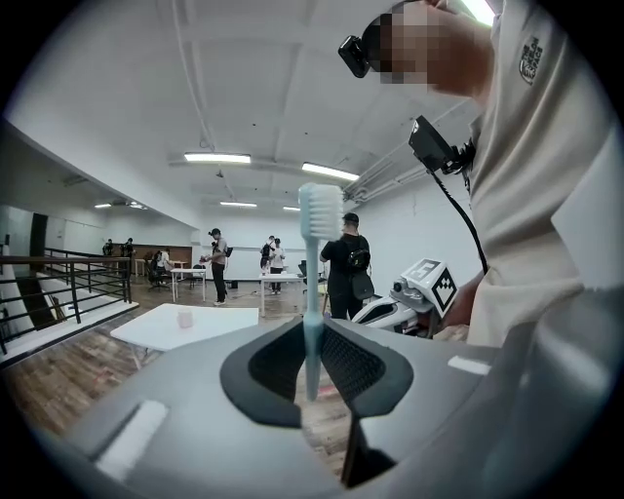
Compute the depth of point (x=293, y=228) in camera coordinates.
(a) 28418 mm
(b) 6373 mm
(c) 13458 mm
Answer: b
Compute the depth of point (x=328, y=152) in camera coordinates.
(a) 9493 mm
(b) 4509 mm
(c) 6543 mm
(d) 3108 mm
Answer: d
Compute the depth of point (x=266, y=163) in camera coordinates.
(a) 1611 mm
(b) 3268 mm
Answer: b
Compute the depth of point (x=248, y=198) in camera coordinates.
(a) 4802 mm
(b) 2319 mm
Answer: a
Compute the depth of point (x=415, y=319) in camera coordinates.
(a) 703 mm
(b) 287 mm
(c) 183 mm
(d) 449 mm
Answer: c
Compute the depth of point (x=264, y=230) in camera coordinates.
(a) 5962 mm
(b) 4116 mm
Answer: a
